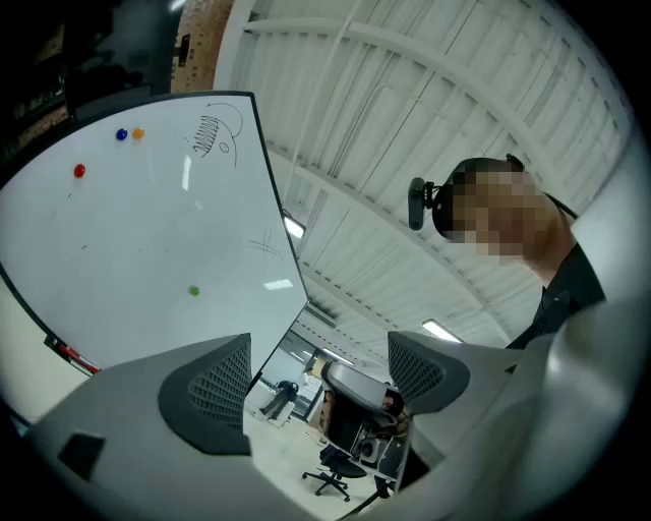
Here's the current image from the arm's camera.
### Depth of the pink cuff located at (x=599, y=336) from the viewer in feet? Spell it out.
not in view

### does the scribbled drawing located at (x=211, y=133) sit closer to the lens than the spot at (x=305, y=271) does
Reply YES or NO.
YES

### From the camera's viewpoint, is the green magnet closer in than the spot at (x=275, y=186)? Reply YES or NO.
YES

